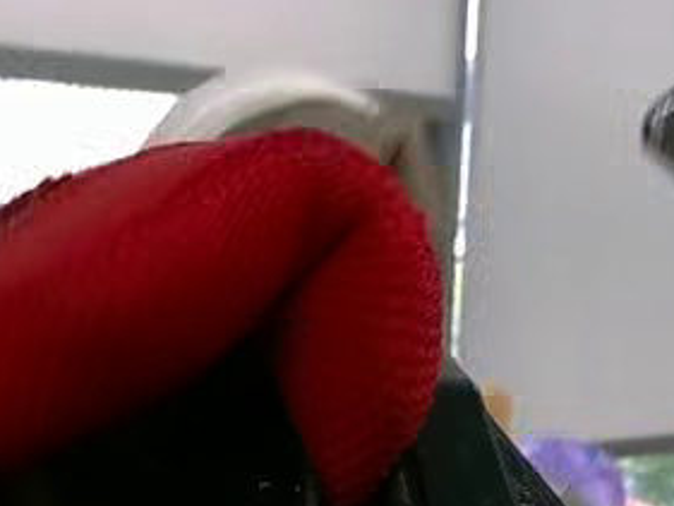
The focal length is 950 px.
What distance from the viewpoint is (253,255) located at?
62 mm

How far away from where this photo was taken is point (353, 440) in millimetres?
67

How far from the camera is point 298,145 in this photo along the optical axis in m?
0.066

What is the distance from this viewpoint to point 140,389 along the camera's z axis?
0.063 meters

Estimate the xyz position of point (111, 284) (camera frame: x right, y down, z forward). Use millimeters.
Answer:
(-14, 2, 59)

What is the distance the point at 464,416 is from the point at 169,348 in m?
0.024

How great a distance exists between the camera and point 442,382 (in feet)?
0.249

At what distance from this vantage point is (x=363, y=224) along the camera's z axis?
0.066 metres

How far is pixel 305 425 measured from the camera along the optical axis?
6.8cm

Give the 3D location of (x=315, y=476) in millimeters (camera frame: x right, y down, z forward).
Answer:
(-2, 16, 68)

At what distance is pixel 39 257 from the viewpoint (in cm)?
6.0

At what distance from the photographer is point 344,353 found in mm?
66

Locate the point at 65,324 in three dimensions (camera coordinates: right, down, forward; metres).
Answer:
(-0.017, 0.005, 0.059)
